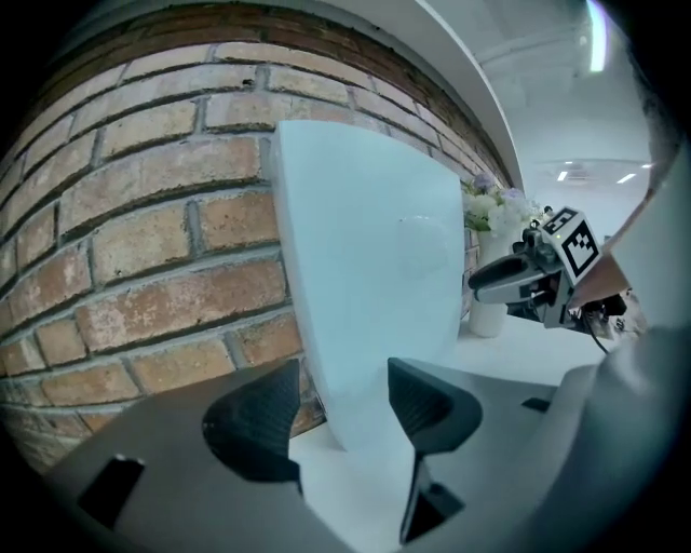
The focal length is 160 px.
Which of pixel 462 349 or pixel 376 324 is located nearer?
pixel 376 324

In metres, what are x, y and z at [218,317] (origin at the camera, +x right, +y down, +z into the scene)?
(-0.115, 0.036, 0.124)

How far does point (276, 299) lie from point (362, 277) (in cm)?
9.1

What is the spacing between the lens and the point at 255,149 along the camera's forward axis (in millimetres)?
121

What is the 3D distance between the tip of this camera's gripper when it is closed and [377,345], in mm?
21

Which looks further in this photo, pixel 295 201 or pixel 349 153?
pixel 349 153

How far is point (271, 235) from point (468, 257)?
1.466ft

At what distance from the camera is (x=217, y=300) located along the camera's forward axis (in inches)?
4.84

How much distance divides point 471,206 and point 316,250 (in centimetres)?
34.5

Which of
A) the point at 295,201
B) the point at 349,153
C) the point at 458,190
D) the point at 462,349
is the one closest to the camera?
the point at 295,201

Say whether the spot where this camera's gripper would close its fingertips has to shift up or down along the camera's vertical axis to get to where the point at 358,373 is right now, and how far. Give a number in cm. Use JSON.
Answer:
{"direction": "down", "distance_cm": 2.3}

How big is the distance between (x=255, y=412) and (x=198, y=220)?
147mm

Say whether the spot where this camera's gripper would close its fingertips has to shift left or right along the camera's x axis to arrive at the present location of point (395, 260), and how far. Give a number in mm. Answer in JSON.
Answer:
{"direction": "right", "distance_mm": 30}

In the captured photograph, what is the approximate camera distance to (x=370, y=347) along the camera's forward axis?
0.393 feet

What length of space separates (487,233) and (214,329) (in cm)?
45.6

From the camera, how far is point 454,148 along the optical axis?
32.7 centimetres

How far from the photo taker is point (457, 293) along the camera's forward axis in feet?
0.57

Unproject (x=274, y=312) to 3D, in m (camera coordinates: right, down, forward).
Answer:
(-0.070, 0.035, 0.151)

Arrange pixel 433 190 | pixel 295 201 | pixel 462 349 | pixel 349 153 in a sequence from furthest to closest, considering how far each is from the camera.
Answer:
1. pixel 462 349
2. pixel 433 190
3. pixel 349 153
4. pixel 295 201

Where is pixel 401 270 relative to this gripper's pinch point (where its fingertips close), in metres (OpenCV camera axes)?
(0.035, -0.059, 0.014)

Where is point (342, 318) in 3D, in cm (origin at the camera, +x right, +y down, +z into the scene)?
(-0.2, 2.8, 11.0)

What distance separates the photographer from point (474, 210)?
266 mm

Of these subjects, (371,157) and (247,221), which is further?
(247,221)

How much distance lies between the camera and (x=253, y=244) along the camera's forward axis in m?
0.14

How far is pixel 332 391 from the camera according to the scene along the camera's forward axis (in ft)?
0.39

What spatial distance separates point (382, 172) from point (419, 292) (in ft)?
0.34

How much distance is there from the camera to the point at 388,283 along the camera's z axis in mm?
120
